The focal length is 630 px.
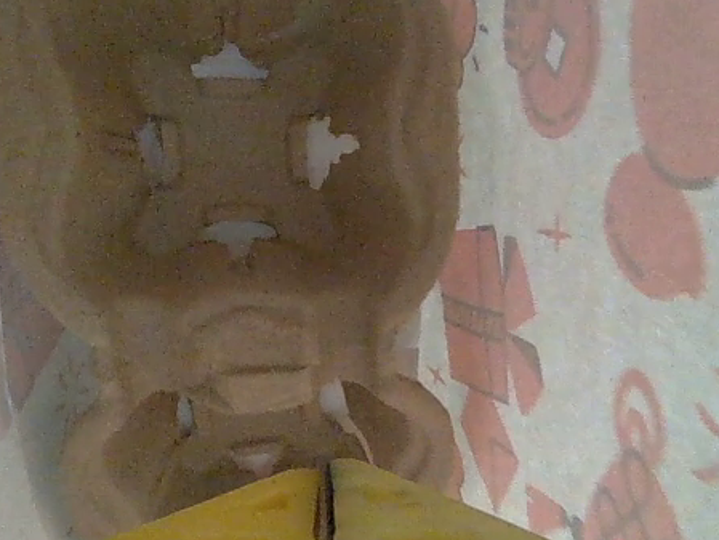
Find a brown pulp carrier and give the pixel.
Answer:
[226,180]

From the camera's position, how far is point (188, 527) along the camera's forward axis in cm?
7.1

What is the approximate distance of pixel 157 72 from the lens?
150 millimetres

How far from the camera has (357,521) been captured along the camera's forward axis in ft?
0.24

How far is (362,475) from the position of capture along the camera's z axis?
0.09 metres

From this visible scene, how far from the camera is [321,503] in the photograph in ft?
0.26

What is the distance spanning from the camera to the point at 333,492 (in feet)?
0.26

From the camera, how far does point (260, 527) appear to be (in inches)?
2.81
